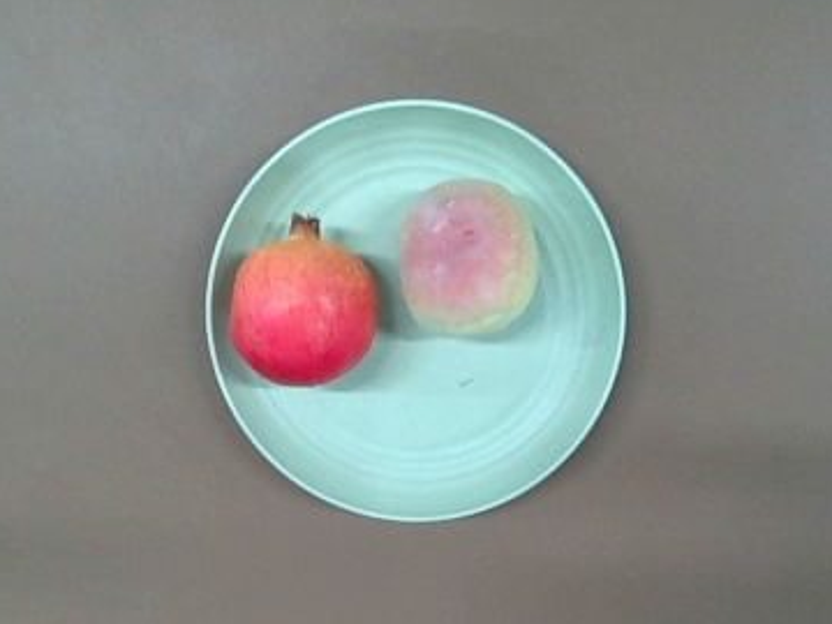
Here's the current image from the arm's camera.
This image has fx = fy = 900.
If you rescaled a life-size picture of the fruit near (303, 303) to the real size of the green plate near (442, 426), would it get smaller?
no

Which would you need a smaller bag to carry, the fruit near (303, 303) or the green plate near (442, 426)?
the fruit

